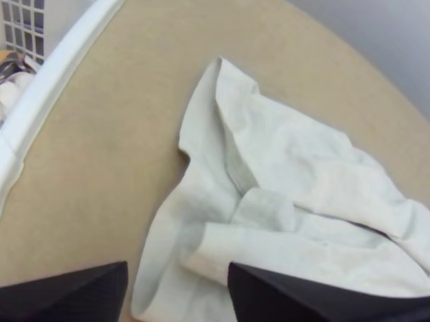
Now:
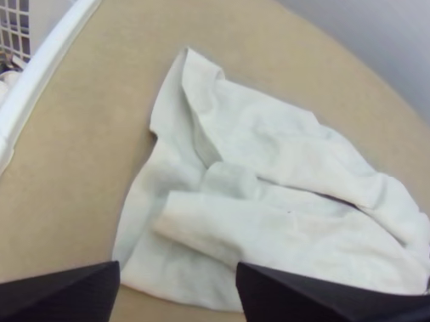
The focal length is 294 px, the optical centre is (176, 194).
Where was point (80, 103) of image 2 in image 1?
[100, 113]
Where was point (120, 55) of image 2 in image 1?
[145, 61]
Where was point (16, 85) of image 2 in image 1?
[28, 89]
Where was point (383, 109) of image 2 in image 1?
[408, 129]
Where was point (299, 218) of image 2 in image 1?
[334, 250]
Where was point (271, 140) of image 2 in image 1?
[307, 164]
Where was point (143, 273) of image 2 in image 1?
[168, 311]
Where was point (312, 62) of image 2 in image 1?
[341, 78]
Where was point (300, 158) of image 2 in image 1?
[336, 184]
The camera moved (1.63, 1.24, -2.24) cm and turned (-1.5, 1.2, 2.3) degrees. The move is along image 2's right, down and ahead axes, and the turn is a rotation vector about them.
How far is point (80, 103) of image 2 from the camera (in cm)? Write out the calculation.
Same point in image 1: (100, 113)
Lens distortion: too large to triangulate
Depth: about 21.7 cm
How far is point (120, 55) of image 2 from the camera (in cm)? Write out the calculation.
Same point in image 1: (145, 61)
Lens distortion: too large to triangulate
Depth: about 24.0 cm
